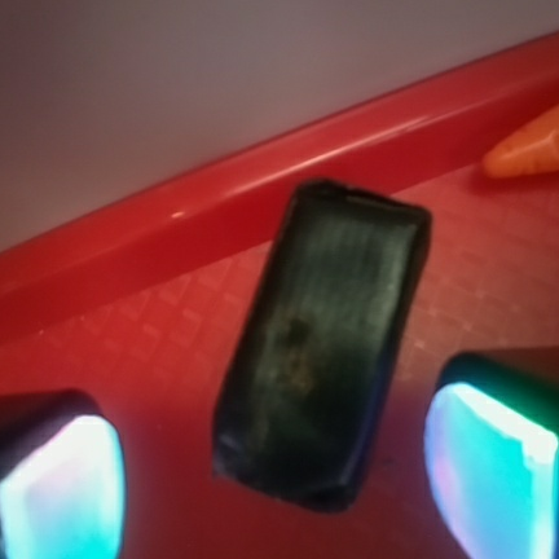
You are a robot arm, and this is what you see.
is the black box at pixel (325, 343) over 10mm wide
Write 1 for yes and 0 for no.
1

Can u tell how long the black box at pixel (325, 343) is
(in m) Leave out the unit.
0.046

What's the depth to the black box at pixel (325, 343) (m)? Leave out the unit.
0.062

